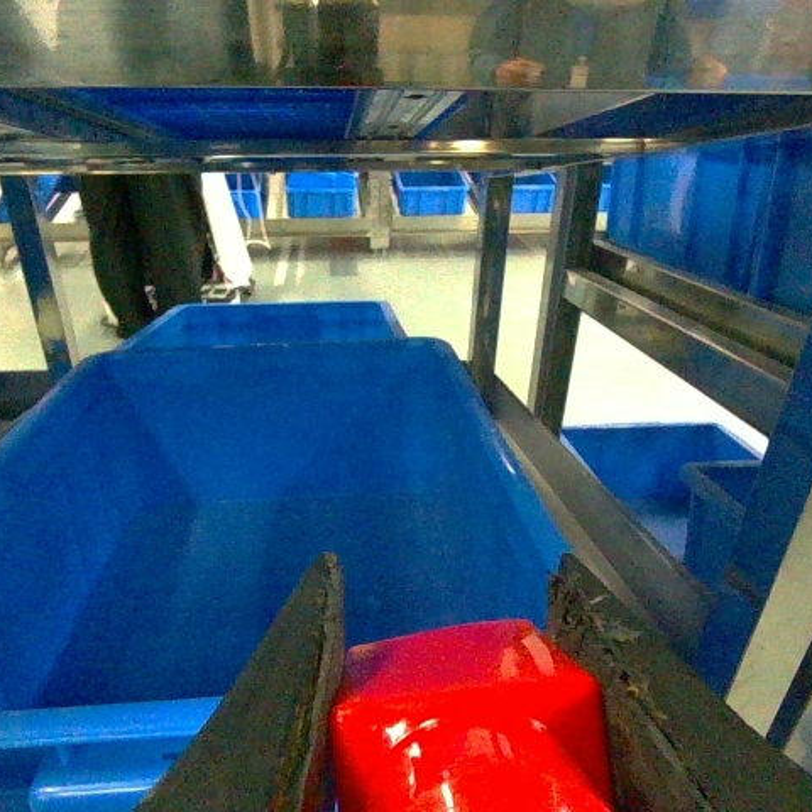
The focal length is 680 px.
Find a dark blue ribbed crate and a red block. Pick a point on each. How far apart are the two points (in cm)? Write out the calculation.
Dark blue ribbed crate: pixel (168, 557), depth ≈ 60.7 cm
Red block: pixel (471, 719), depth ≈ 7.2 cm
Gap across the image ≈ 22.0 cm
Depth gap = 60.7 - 7.2 = 53.5 cm
Distance = √(gap across the image² + depth gap²) = √(22.0² + 53.5²) = 57.8 cm
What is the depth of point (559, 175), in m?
0.97
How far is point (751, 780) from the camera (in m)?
0.06
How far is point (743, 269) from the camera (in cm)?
66.4
